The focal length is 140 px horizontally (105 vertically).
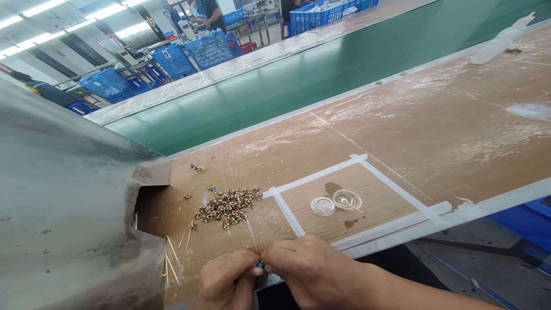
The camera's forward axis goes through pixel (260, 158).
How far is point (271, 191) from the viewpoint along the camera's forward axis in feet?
0.927

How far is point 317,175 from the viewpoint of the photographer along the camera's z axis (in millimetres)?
281

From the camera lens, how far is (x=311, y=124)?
14.83 inches

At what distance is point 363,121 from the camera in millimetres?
341

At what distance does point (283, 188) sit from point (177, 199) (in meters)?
0.262

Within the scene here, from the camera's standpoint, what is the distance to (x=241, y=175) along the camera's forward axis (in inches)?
12.87

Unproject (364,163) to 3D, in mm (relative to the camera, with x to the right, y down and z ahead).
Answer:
(208, 14, 274)

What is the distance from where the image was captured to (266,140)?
0.376m

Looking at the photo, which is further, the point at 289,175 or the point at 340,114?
the point at 340,114

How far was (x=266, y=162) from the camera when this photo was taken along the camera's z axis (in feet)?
1.093

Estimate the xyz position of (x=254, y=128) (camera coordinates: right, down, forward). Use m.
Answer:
(-0.018, -0.120, 0.425)

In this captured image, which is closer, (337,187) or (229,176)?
(337,187)

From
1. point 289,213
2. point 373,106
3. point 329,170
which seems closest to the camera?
point 289,213

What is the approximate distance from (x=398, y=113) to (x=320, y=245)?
420 millimetres

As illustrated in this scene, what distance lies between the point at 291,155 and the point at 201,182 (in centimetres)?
24.2

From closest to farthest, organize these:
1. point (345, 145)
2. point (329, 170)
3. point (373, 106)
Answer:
point (329, 170) < point (345, 145) < point (373, 106)

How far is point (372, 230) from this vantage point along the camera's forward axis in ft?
0.677

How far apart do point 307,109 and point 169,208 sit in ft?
1.698

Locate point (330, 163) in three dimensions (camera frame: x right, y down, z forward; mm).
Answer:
(150, 17, 294)

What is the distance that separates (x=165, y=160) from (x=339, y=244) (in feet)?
1.585

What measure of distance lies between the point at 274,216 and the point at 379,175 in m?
0.218

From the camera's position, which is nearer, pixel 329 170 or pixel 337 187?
pixel 337 187

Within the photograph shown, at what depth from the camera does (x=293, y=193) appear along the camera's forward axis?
10.52 inches
